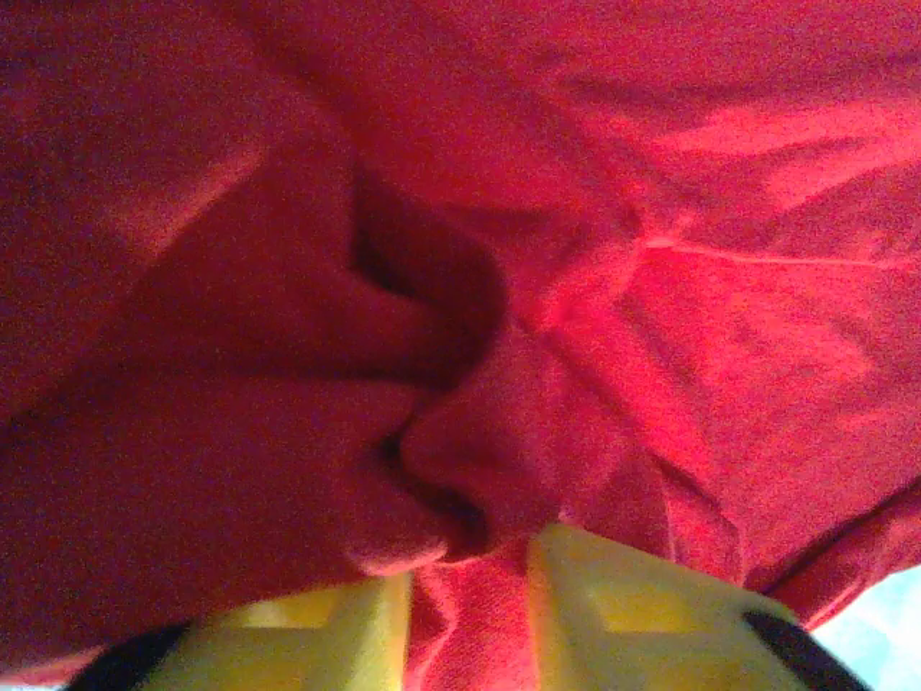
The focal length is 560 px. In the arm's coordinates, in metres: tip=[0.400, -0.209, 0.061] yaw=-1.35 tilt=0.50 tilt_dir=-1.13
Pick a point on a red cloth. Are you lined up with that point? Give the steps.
Red cloth: at (583, 248)
Where the gripper would land: (468, 550)
Offset right in the picture ≈ 0.054 m
Offset up in the picture ≈ 0.038 m
Picture right, in the arm's axes = (cos(yaw), sin(yaw)) = (cos(-1.35), sin(-1.35)) = (0.219, -0.976)
Picture up, in the arm's axes = (-sin(yaw), cos(yaw)) = (0.976, 0.219)
Move = offset right × picture right + offset up × picture up = 0.054 × (0.219, -0.976) + 0.038 × (0.976, 0.219) = (0.049, -0.044) m
Target = tip + move = (0.400, -0.209) + (0.049, -0.044) = (0.449, -0.253) m
Length of the move = √(0.049² + (-0.044)²) = 0.066 m
Lined up (within 0.02 m)? 0.066 ≥ 0.02, so no
